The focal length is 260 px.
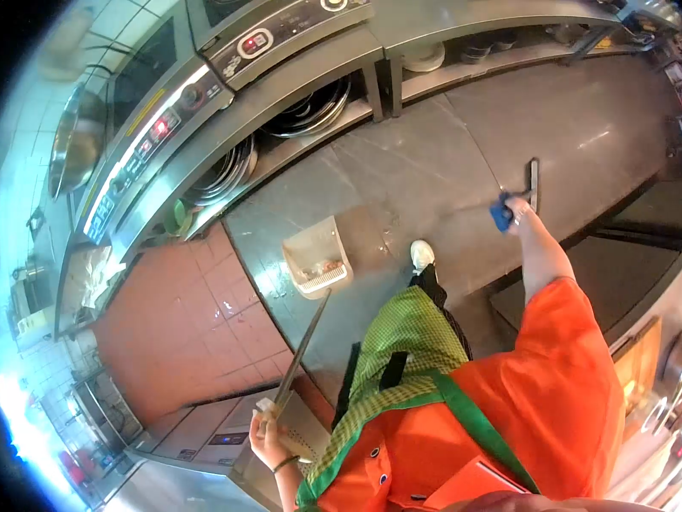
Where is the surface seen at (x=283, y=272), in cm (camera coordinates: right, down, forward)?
(-29.2, 7.9, 129.6)

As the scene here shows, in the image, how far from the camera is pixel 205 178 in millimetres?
864

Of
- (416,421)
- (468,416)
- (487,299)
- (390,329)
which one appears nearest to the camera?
(468,416)

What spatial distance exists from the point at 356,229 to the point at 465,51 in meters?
0.921

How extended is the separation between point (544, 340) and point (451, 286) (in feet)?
2.985

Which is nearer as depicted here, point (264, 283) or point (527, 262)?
point (527, 262)

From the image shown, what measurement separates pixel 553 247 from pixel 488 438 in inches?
12.59

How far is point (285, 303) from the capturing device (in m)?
1.313

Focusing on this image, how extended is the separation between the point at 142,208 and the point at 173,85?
0.435m

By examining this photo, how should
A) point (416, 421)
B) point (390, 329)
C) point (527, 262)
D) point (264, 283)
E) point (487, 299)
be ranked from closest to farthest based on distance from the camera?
point (416, 421)
point (527, 262)
point (390, 329)
point (487, 299)
point (264, 283)

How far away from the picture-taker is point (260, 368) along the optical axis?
1387 millimetres

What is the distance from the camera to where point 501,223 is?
19.21 inches

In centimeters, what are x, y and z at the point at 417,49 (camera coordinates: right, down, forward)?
(25.4, -77.4, 71.5)

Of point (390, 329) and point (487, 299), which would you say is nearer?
point (390, 329)

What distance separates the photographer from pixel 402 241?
3.676 ft

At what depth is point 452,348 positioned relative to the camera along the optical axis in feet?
1.692

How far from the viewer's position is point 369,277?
45.92 inches

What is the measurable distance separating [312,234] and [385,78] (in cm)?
67.6

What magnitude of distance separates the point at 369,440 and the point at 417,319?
1.444ft

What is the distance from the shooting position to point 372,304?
117.9cm

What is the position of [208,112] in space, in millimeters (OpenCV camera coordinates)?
(-368, -381, 559)

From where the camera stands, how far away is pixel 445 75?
809mm

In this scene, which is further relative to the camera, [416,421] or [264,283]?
[264,283]
